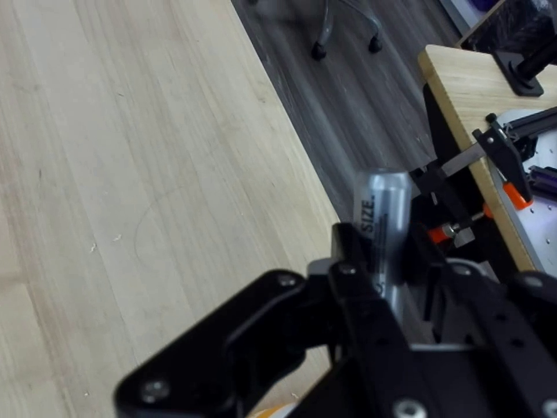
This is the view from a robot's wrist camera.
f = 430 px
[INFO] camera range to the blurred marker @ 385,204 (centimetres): 15.2
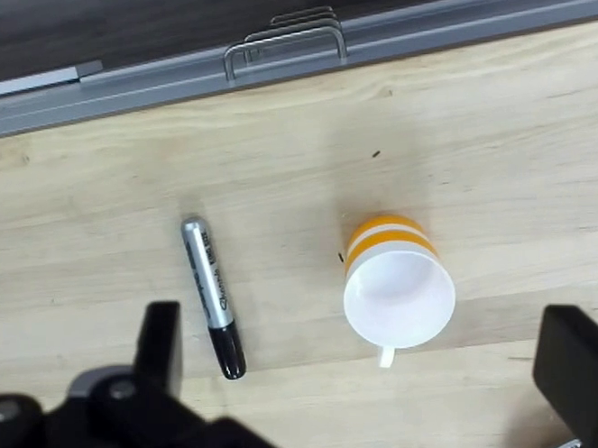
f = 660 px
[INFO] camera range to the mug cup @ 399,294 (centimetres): 44.9
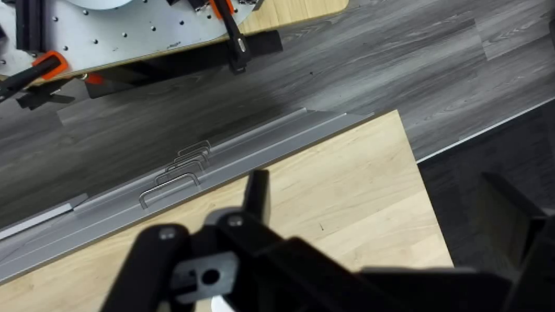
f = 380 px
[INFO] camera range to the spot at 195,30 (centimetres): 56.9
